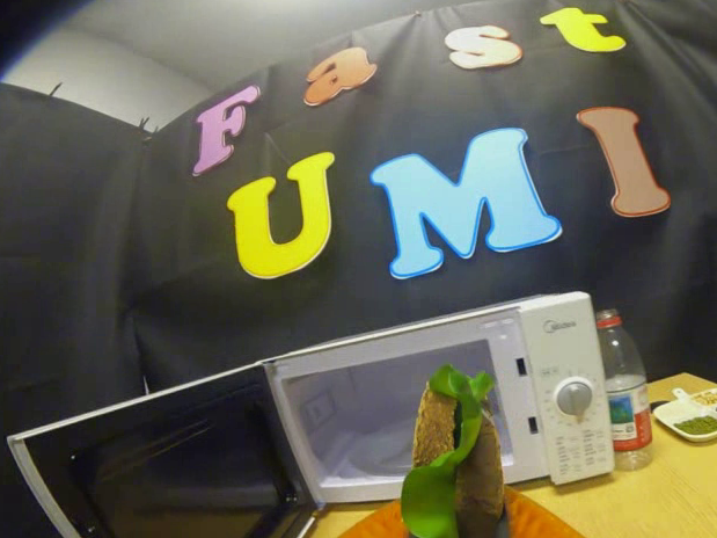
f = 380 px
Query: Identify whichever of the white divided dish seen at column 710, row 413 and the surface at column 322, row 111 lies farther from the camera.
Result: the surface at column 322, row 111
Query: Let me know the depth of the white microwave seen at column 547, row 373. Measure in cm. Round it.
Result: 32 centimeters
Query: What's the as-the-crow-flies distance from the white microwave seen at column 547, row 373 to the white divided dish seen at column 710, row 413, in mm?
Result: 293 millimeters
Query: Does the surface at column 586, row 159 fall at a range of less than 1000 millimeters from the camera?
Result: yes
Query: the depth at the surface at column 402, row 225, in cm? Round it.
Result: 77 centimeters
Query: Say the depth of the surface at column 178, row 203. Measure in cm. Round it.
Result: 107 centimeters
